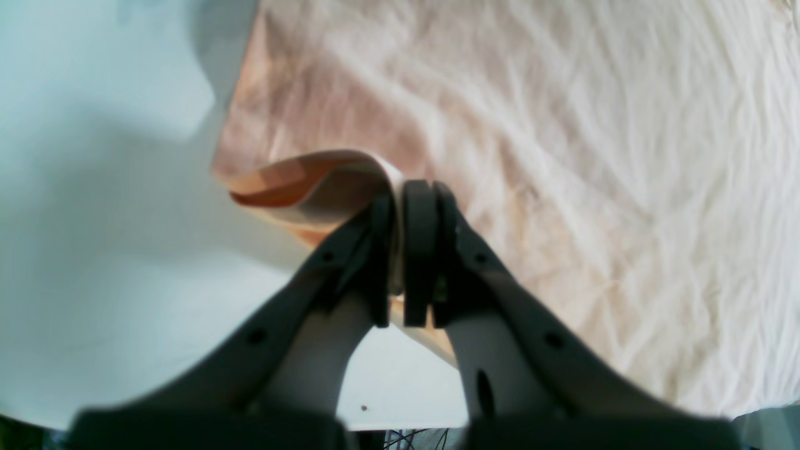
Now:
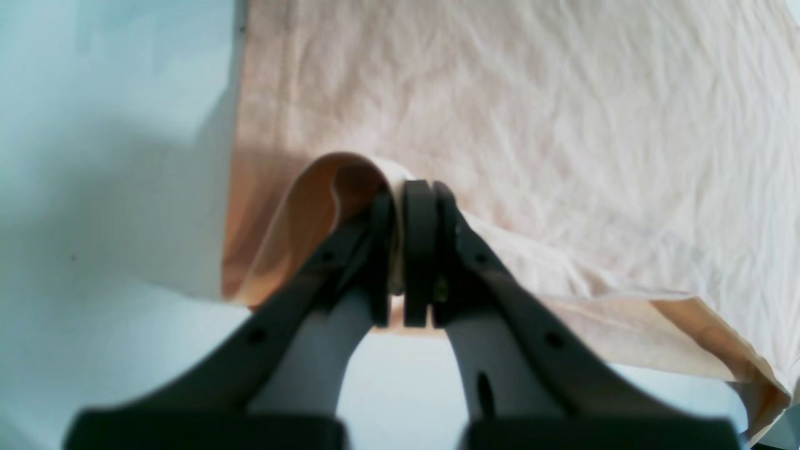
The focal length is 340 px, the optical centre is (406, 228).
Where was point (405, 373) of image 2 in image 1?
hidden
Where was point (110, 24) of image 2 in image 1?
out of view
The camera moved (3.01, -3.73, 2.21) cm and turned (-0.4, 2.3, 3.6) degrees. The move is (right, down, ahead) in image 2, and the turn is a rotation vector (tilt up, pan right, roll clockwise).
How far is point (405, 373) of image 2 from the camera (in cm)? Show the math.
Same point in image 1: hidden, so can't triangulate
Depth by eye ≈ 16.5 cm
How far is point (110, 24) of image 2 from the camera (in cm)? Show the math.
Same point in image 1: out of view, so can't triangulate
Depth by eye ≈ 12.2 cm
